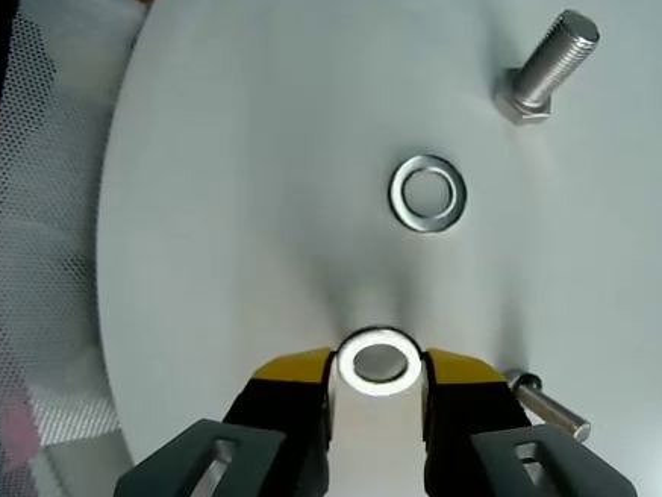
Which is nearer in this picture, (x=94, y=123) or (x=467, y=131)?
(x=467, y=131)

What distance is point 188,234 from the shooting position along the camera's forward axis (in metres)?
0.150

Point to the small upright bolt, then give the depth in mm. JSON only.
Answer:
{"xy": [550, 408], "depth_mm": 91}

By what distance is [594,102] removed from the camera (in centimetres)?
12.9

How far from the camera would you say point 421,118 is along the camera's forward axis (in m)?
0.140

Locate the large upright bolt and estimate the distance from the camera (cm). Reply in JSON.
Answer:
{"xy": [547, 65], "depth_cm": 9.4}

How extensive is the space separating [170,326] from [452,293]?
0.452ft

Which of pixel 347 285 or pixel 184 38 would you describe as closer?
pixel 347 285

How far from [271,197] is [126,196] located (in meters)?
0.093

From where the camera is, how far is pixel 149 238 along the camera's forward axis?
0.503 ft

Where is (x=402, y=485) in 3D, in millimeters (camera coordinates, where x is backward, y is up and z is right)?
(-129, -123, 31)

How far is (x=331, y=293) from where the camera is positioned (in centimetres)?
14.0

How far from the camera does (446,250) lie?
13.5cm

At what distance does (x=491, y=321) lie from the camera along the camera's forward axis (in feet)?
0.427

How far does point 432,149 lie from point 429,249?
0.153ft

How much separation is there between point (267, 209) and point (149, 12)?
0.202 metres

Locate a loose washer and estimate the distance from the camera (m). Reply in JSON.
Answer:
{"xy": [427, 191], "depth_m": 0.137}

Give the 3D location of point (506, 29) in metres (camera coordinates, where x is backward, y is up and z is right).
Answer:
(-0.139, 0.130, 0.103)

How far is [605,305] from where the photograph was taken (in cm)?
12.2
